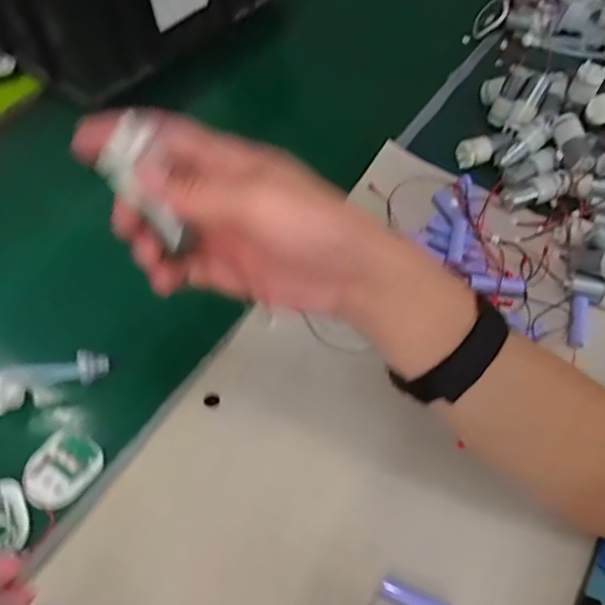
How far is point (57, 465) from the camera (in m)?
0.45
